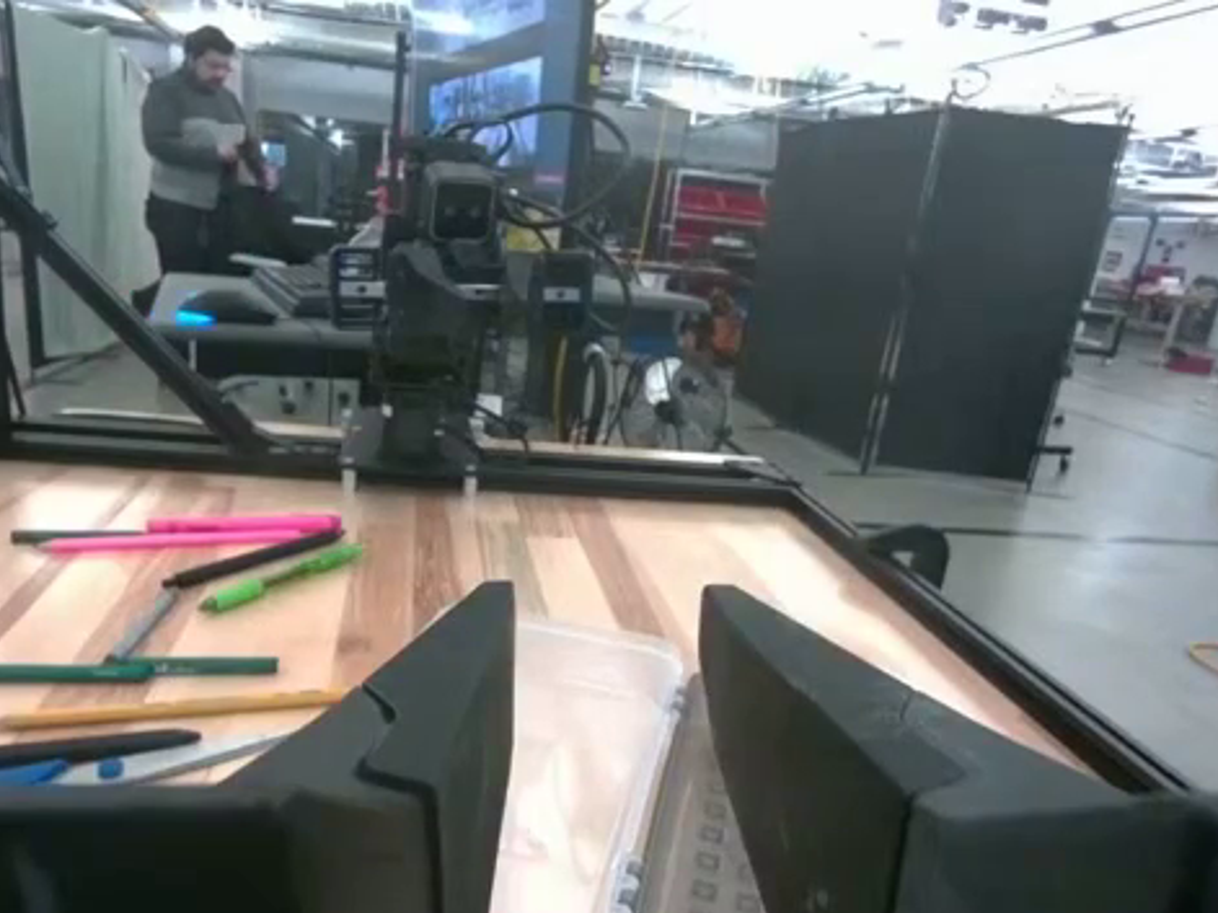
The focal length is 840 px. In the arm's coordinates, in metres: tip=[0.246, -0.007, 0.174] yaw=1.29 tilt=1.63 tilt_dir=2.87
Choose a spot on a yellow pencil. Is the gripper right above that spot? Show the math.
Yellow pencil: pixel (265, 699)
Spot straight below the gripper: below the image
Error right in the image ≈ -0.115 m
Error up in the image ≈ 0.268 m
Image right, in the arm's axes = (cos(yaw), sin(yaw)) = (cos(1.29), sin(1.29)) = (0.277, 0.961)
Image up, in the arm's axes = (-sin(yaw), cos(yaw)) = (-0.961, 0.277)
Move = error right × image right + error up × image up = -0.115 × (0.277, 0.961) + 0.268 × (-0.961, 0.277) = (-0.289, -0.036) m
Target = tip + move = (0.246, -0.007) + (-0.289, -0.036) = (-0.043, -0.043) m
Distance to move = √((-0.289)² + (-0.036)²) = 0.291 m
Lined up (within 0.02 m)? 0.291 ≥ 0.02, so no
